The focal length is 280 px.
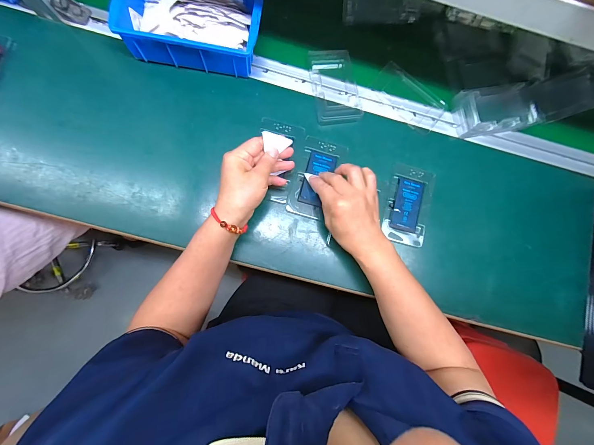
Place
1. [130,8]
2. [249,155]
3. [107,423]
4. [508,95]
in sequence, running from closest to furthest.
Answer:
1. [107,423]
2. [249,155]
3. [130,8]
4. [508,95]

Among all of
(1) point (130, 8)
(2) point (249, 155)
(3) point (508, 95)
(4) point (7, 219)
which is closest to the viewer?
(2) point (249, 155)

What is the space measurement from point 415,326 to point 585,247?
366 millimetres

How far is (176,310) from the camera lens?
1.178 ft

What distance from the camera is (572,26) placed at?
299 millimetres

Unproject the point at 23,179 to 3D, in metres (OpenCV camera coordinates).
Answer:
(-0.403, -0.064, 0.413)

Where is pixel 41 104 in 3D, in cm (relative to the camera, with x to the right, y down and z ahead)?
(-40.0, -18.5, 43.6)

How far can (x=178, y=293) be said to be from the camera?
14.07 inches

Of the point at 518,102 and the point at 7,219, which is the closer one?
the point at 518,102

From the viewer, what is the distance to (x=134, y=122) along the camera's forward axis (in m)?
0.45

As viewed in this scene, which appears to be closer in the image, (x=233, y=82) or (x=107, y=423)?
(x=107, y=423)

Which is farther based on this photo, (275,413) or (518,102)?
(518,102)

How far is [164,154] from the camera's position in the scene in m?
0.44

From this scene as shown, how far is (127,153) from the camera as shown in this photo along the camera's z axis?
43.8 centimetres

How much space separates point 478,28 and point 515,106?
0.17m

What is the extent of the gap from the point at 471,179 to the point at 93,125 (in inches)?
24.59

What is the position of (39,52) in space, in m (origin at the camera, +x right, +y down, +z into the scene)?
(-0.409, -0.271, 0.442)

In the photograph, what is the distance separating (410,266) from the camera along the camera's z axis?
449 mm

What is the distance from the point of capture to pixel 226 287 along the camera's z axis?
609 mm

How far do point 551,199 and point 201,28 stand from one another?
63.9cm

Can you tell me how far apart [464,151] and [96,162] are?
595 mm

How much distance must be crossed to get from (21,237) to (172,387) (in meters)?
0.62

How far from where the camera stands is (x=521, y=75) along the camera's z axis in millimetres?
498
